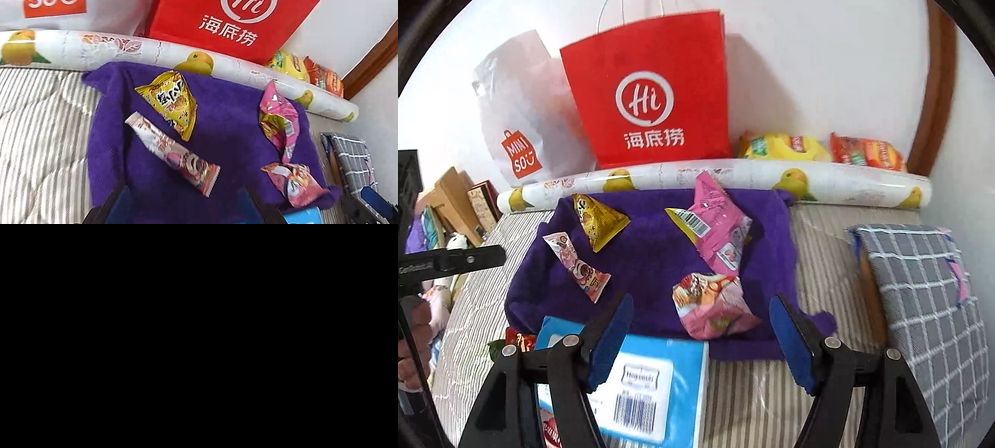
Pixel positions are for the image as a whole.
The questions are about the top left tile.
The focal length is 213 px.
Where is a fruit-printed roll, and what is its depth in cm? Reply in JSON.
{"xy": [154, 51], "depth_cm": 25.8}
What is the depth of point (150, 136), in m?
0.220
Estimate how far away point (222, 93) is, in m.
0.320
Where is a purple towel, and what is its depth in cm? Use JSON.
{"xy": [223, 141], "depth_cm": 29.7}
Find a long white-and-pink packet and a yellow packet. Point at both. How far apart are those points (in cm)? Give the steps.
Long white-and-pink packet: at (175, 157), depth ≈ 22.7 cm
Yellow packet: at (169, 103), depth ≈ 24.9 cm
Difference in the image plane ≈ 6.1 cm
Depth difference = 24.9 - 22.7 = 2.2 cm
Straight-line distance = sqrt(difference in the image plane^2 + depth difference^2) = sqrt(6.1^2 + 2.2^2) = 6.5 cm
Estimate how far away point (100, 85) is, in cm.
25.3
